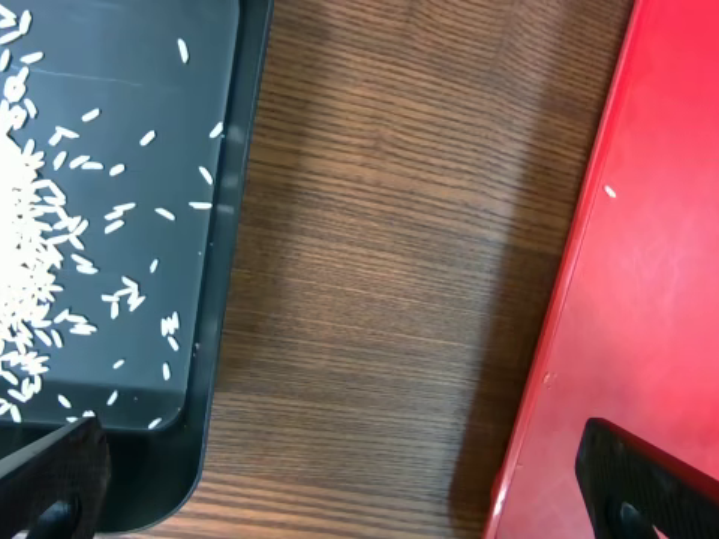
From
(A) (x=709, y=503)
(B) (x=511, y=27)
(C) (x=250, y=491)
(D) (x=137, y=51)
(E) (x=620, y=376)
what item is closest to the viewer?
(A) (x=709, y=503)

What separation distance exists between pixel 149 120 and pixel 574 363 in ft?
0.64

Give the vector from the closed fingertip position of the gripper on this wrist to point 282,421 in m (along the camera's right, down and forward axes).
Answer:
(-0.028, 0.027, 0.099)

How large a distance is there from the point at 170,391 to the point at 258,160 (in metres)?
0.09

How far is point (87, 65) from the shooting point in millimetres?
148

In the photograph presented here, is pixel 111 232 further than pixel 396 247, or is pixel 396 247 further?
pixel 396 247

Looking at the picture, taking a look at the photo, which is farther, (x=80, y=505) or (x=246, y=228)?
(x=246, y=228)

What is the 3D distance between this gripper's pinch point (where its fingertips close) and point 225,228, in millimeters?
90

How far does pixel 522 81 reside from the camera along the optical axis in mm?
181

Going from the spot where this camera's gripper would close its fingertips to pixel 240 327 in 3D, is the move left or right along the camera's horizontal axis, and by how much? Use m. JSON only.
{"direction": "left", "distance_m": 0.041}

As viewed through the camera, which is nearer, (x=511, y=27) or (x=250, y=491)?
(x=511, y=27)

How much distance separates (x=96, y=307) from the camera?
0.544 feet

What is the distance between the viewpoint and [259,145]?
167 millimetres

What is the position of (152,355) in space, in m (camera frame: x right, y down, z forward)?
(-0.075, 0.031, 0.174)

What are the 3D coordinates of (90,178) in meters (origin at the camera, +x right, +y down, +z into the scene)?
(-0.088, -0.030, 0.156)

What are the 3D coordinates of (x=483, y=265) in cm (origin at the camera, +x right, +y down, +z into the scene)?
(4.9, -0.1, 19.6)

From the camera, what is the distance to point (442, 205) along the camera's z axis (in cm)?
18.6

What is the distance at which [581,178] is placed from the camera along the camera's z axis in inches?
7.70

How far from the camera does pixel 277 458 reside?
19.8 centimetres

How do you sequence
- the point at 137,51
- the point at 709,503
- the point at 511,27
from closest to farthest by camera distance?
the point at 709,503
the point at 137,51
the point at 511,27

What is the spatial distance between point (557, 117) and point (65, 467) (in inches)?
7.43

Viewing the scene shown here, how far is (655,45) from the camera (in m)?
0.18

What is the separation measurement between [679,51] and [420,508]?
0.22 meters

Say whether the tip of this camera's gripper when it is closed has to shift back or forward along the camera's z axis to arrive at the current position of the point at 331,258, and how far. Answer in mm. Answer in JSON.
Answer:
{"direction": "forward", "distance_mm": 87}

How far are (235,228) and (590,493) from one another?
0.11m

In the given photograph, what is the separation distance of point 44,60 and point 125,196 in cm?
4.6

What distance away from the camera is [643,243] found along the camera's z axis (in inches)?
8.10
